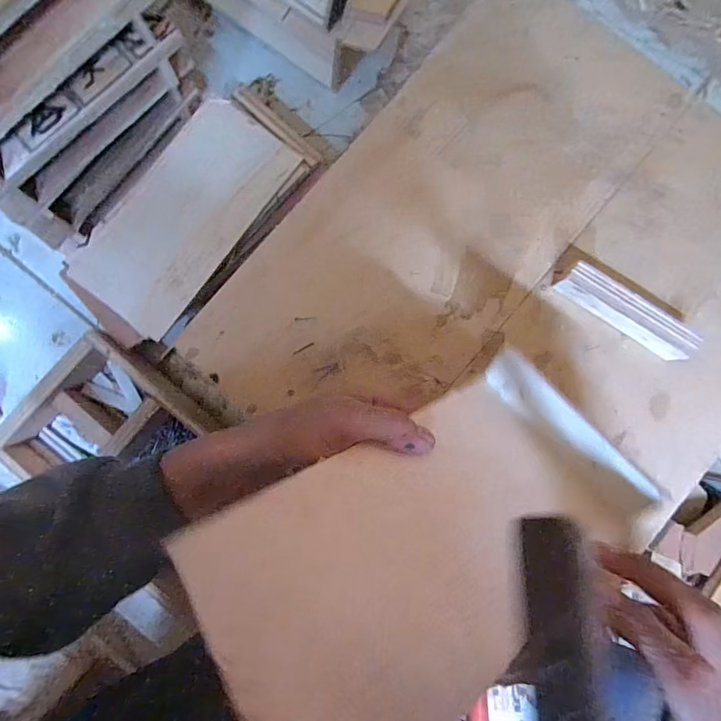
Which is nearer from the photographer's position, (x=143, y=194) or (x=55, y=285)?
(x=143, y=194)

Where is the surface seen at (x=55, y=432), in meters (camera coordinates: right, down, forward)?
(-0.347, 0.082, 0.506)

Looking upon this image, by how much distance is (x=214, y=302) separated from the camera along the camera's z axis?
0.397 metres

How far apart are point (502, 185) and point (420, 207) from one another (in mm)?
77

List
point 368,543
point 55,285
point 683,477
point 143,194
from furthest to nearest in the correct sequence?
1. point 55,285
2. point 143,194
3. point 683,477
4. point 368,543

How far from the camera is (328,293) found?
0.402 m

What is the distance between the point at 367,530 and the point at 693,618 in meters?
0.144

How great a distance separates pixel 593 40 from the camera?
42.2 cm

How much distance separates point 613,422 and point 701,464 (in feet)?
0.275

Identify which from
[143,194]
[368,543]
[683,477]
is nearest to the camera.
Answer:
[368,543]

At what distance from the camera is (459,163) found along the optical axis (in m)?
0.413

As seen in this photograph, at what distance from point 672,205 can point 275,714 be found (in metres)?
0.483

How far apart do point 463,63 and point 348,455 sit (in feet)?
1.292

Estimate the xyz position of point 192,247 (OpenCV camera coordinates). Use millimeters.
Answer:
(-174, -116, 458)

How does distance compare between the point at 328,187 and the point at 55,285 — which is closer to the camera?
the point at 328,187

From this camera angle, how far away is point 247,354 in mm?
397

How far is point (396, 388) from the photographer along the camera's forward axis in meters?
0.394

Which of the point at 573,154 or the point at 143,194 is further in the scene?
the point at 143,194

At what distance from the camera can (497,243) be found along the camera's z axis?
0.405m

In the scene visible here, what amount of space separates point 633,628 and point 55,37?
21.95 inches

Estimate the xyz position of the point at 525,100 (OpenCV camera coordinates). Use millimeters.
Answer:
(154, -243, 415)

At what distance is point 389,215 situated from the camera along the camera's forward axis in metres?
0.411

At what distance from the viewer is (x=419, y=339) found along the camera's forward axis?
397 mm
